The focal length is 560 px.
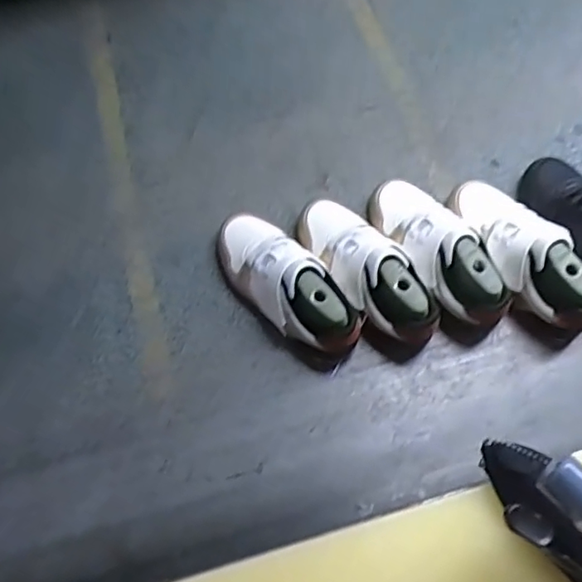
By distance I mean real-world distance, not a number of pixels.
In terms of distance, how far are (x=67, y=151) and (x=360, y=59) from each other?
0.458 meters

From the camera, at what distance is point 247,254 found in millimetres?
551

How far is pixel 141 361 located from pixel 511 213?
399mm

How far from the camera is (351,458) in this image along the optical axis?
50.7 cm

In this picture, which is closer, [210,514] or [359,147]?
[210,514]

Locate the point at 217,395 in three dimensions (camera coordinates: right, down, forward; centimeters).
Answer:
(-7.1, 10.1, 53.8)

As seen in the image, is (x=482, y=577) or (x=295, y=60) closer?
(x=482, y=577)

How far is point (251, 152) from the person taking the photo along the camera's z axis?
0.647 meters

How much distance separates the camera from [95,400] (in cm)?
53.2

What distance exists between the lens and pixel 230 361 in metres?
0.550

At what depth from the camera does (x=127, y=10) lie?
2.399 feet

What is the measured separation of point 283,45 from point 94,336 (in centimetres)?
43.3

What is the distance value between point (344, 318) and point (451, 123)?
0.301 metres

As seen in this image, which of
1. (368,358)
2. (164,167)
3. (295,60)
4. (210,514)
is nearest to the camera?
(210,514)

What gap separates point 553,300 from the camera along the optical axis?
50.7 centimetres

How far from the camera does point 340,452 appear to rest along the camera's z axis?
1.676ft

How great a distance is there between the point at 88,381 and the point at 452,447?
348 mm

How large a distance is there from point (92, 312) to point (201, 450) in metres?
0.187

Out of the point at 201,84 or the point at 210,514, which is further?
the point at 201,84

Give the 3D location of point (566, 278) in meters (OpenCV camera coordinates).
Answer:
(0.245, -0.011, 0.493)

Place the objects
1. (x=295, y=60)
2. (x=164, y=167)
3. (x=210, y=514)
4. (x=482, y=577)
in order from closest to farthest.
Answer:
(x=482, y=577) < (x=210, y=514) < (x=164, y=167) < (x=295, y=60)

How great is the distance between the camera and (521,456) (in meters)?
0.426

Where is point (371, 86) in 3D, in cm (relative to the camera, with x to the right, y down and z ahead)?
(9.6, -24.6, 66.8)
